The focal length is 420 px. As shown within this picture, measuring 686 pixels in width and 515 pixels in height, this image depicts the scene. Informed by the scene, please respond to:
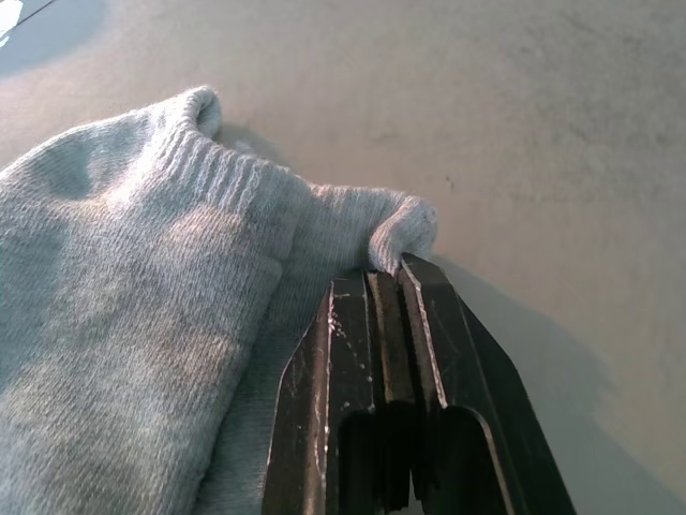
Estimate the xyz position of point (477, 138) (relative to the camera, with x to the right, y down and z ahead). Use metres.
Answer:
(0.039, -0.034, 0.123)

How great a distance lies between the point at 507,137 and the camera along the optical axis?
0.122m

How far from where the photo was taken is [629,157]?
0.114 meters

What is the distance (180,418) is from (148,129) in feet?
0.253

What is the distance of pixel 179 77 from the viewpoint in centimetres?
16.5

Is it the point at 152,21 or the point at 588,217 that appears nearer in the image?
the point at 588,217

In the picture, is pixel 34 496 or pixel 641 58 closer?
pixel 34 496

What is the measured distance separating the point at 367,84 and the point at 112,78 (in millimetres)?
109

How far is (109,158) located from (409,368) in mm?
100

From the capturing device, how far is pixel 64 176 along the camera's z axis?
0.377ft

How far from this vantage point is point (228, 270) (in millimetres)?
89

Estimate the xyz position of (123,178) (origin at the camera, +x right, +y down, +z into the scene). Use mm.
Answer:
(-58, -20, 110)

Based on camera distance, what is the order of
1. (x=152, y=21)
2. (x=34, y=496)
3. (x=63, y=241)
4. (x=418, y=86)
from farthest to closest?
(x=152, y=21) > (x=418, y=86) > (x=63, y=241) > (x=34, y=496)

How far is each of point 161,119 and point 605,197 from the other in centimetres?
12.0

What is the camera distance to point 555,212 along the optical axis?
109 millimetres

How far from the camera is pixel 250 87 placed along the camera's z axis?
15.2 cm

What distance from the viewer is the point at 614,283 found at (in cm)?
9.8

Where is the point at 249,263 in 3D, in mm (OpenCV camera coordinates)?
(-20, 2, 89)

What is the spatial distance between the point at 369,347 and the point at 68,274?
3.10 inches

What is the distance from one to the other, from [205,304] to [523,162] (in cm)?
9.2

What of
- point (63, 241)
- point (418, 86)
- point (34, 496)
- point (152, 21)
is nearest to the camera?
point (34, 496)

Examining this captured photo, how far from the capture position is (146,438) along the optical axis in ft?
0.252

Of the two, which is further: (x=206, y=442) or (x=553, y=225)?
(x=553, y=225)
